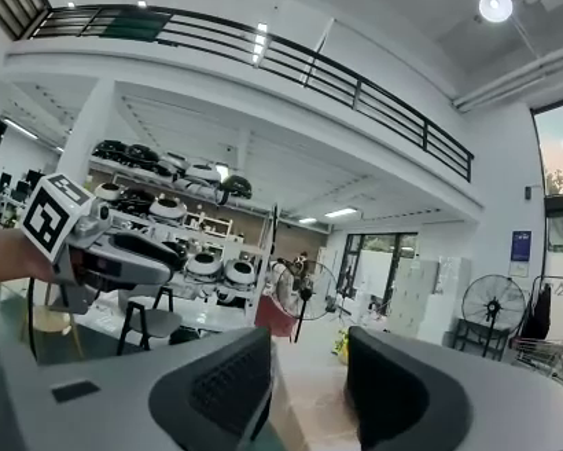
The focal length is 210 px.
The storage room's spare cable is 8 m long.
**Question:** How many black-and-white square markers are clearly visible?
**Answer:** There is one clear black-and-white marker, on the device at the left.

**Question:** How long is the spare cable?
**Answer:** 8 m

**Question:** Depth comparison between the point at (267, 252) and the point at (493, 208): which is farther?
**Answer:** point at (493, 208)

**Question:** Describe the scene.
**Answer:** Two dark gripper fingers fill the foreground of a white, high-ceilinged indoor space. Shelves behind them hold many black and white devices, and a railed upper level runs overhead. Fans stand in the middle and on the right, and a hand holds a device with a patterned marker on the left.

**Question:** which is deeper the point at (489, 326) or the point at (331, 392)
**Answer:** point at (489, 326)

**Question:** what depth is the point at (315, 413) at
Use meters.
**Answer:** 0.52

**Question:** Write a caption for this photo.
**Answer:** A wide-angle view of a bright workshop with a mezzanine, loaded shelves and a hand-held device at the left.

